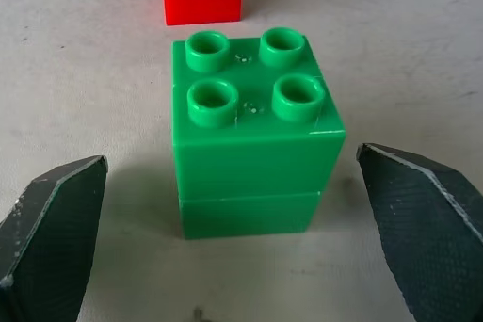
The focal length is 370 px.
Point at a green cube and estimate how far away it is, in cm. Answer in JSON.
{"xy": [259, 132], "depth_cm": 7.1}
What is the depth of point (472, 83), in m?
0.126
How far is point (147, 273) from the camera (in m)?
0.090
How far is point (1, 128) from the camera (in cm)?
11.8
